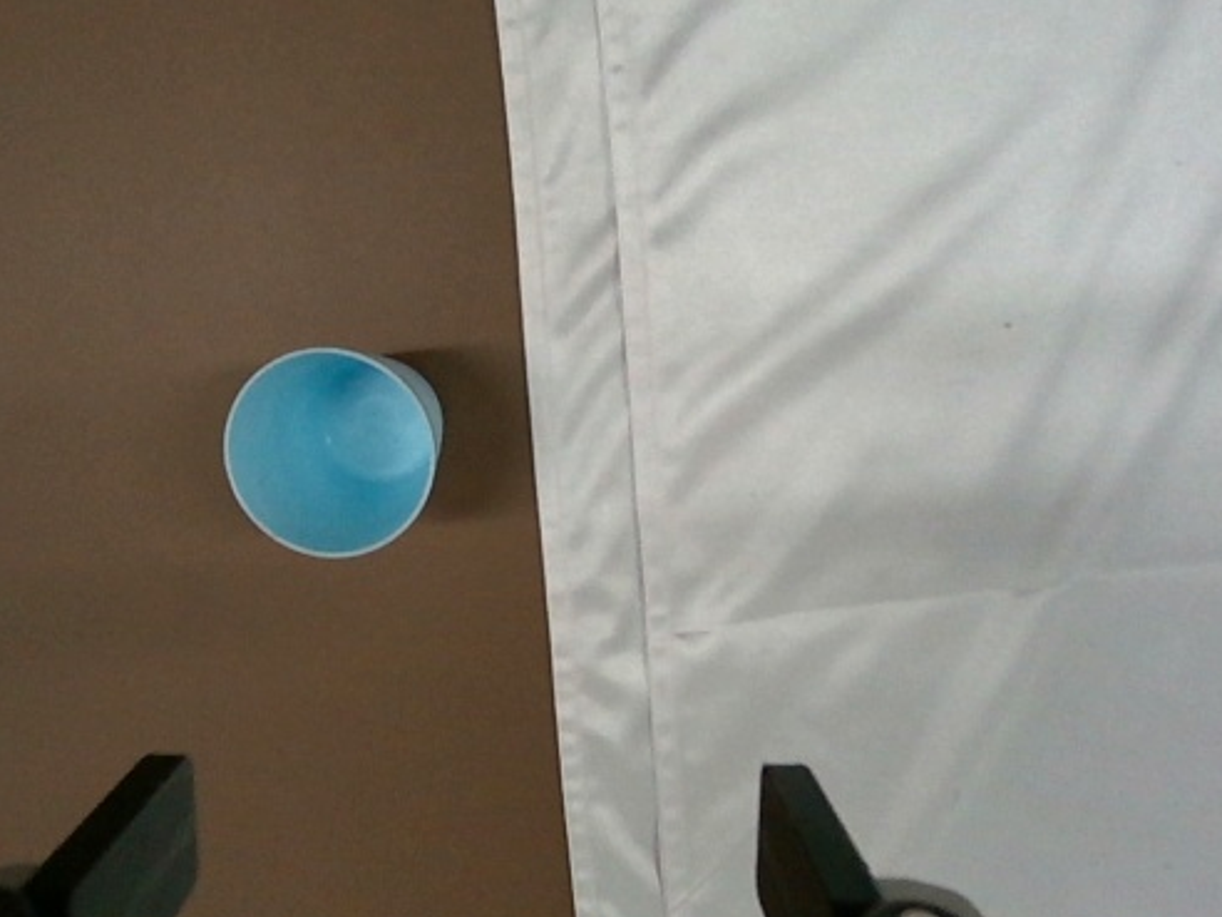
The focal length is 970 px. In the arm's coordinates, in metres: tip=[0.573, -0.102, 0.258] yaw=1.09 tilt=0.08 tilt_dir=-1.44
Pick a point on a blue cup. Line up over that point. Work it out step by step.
Blue cup: pixel (336, 431)
Spot straight below the gripper: (553, 505)
Offset right in the image ~ -0.095 m
Offset up in the image ~ 0.034 m
Image right, in the arm's axes = (cos(yaw), sin(yaw)) = (cos(1.09), sin(1.09)) = (0.462, 0.887)
Image up, in the arm's axes = (-sin(yaw), cos(yaw)) = (-0.887, 0.462)
Move = offset right * image right + offset up * image up = -0.095 * (0.462, 0.887) + 0.034 * (-0.887, 0.462) = (-0.074, -0.069) m
New position = tip + move = (0.573, -0.102) + (-0.074, -0.069) = (0.499, -0.171) m
Distance to move = sqrt((-0.074)**2 + (-0.069)**2) = 0.101 m
Lined up before moving (within 0.02 m)? 0.101 >= 0.02, so no
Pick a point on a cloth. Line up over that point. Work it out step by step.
Cloth: pixel (920, 145)
Spot straight below the gripper: (553, 505)
Offset right in the image ~ 0.152 m
Offset up in the image ~ 0.149 m
Image right, in the arm's axes = (cos(yaw), sin(yaw)) = (cos(1.09), sin(1.09)) = (0.462, 0.887)
Image up, in the arm's axes = (-sin(yaw), cos(yaw)) = (-0.887, 0.462)
Move = offset right * image right + offset up * image up = 0.152 * (0.462, 0.887) + 0.149 * (-0.887, 0.462) = (-0.062, 0.204) m
New position = tip + move = (0.573, -0.102) + (-0.062, 0.204) = (0.511, 0.102) m
Distance to move = sqrt((-0.062)**2 + 0.204**2) = 0.213 m
Lined up before moving (within 0.02 m)? 0.213 >= 0.02, so no
